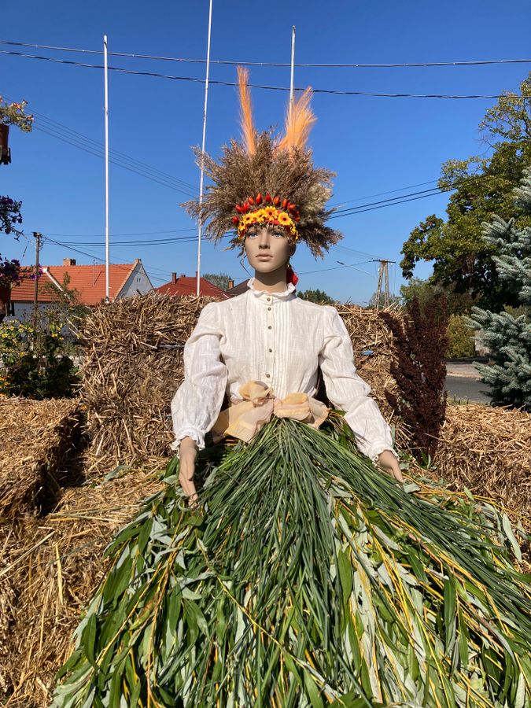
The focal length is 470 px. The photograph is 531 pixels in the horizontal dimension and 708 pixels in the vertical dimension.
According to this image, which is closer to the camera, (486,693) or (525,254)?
(486,693)

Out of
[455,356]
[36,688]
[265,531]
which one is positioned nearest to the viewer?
[265,531]

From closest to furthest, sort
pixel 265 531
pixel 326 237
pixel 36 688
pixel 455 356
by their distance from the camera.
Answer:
pixel 265 531
pixel 36 688
pixel 326 237
pixel 455 356

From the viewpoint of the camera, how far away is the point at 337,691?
118cm

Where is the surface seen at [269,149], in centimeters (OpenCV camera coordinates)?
(2, -100, 232)

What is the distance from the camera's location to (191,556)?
4.69ft

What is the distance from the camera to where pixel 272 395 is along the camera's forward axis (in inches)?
82.6

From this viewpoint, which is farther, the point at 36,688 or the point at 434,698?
the point at 36,688

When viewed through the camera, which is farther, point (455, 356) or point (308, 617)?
point (455, 356)

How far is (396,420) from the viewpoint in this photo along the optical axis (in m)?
3.13

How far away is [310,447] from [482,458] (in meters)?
1.62

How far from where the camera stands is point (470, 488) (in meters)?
2.94

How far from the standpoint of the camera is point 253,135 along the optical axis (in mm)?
2393

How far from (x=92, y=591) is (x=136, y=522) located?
54cm

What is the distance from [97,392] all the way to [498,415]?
106 inches

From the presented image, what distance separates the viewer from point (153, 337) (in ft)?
9.84

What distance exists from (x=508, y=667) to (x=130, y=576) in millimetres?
1051

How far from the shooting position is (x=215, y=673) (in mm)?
1179

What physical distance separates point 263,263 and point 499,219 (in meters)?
2.53

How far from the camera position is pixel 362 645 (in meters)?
1.23

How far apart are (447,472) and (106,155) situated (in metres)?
13.7

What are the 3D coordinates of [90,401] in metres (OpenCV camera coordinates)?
(-1.09, 0.29, 2.92)

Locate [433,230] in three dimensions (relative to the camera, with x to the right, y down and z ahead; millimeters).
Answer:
(7329, -5394, 20547)
